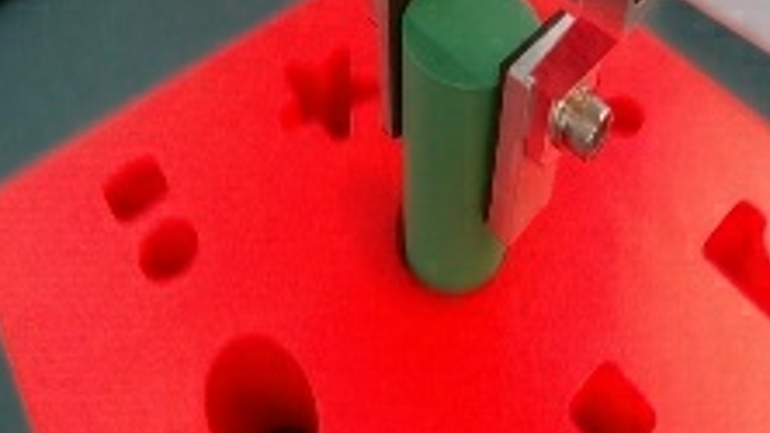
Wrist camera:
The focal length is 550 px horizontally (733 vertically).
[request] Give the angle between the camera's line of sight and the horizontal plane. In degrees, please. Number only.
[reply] 50
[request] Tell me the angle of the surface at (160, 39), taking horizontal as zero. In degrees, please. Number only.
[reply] 0
